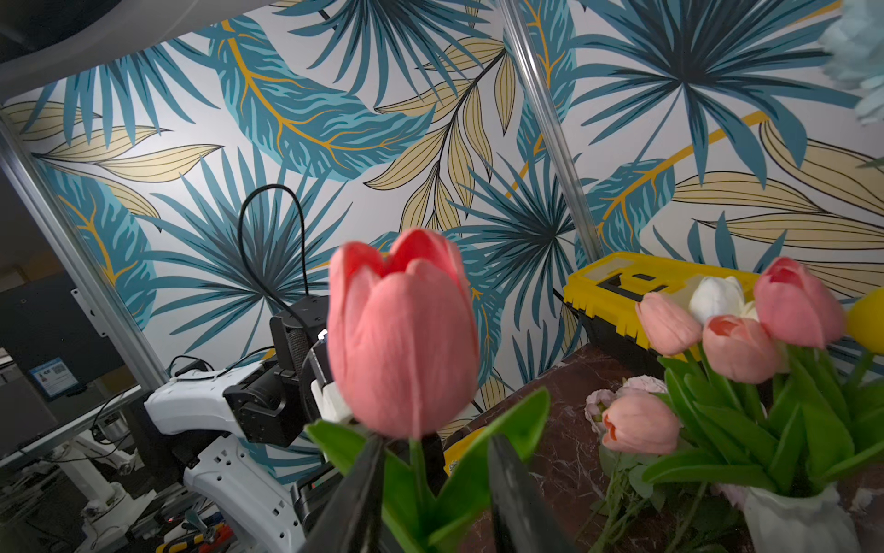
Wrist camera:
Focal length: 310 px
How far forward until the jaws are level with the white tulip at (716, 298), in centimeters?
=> About 13.6cm, forward only.
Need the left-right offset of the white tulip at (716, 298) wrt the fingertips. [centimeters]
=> Probably 20.6cm right.
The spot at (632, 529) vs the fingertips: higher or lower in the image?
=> In the image, the spot at (632, 529) appears lower than the fingertips.
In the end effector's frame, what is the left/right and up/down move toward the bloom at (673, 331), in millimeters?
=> Move 173mm right and 49mm down.
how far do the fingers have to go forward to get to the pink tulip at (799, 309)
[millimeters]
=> Looks like 78mm.
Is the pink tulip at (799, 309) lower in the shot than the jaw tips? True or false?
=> False.
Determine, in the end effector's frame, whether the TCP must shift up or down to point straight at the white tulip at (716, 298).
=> Shift down.
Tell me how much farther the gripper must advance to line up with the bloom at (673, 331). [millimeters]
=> 123mm ahead.
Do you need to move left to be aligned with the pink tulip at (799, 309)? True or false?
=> False
